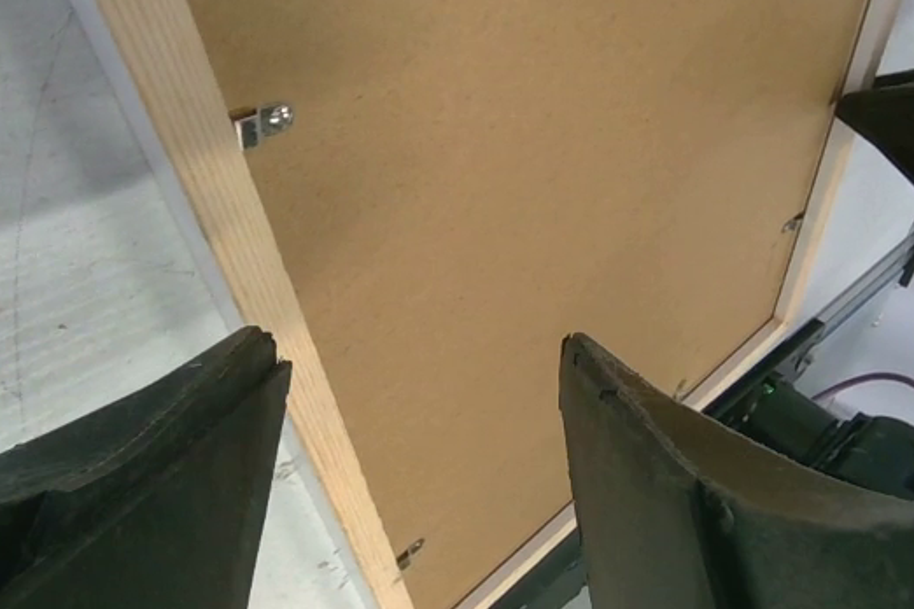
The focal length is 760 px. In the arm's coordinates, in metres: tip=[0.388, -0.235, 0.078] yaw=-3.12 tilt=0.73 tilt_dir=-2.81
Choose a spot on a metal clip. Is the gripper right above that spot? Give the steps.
Metal clip: at (263, 121)
Spot straight below the gripper: (264, 212)
Offset right in the image ≈ 0.004 m
Offset up in the image ≈ 0.024 m
Image right, in the arm's axes = (cos(yaw), sin(yaw)) = (cos(-3.12), sin(-3.12)) = (-1.000, -0.022)
Image up, in the arm's axes = (-sin(yaw), cos(yaw)) = (0.022, -1.000)
Move = offset right × image right + offset up × image up = 0.004 × (-1.000, -0.022) + 0.024 × (0.022, -1.000) = (-0.003, -0.024) m
Goal = tip + move = (0.388, -0.235) + (-0.003, -0.024) = (0.385, -0.259) m
Distance to move = √((-0.003)² + (-0.024)²) = 0.024 m
Lined up (within 0.02 m)? 0.024 ≥ 0.02, so no
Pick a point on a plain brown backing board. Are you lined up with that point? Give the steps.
Plain brown backing board: at (541, 14)
Spot straight below the gripper: (264, 212)
Offset right in the image ≈ 0.095 m
Offset up in the image ≈ 0.026 m
Image right, in the arm's axes = (cos(yaw), sin(yaw)) = (cos(-3.12), sin(-3.12)) = (-1.000, -0.022)
Image up, in the arm's axes = (-sin(yaw), cos(yaw)) = (0.022, -1.000)
Move = offset right × image right + offset up × image up = 0.095 × (-1.000, -0.022) + 0.026 × (0.022, -1.000) = (-0.094, -0.028) m
Goal = tip + move = (0.388, -0.235) + (-0.094, -0.028) = (0.294, -0.263) m
Distance to move = √((-0.094)² + (-0.028)²) = 0.098 m
Lined up (within 0.02 m)? 0.098 ≥ 0.02, so no
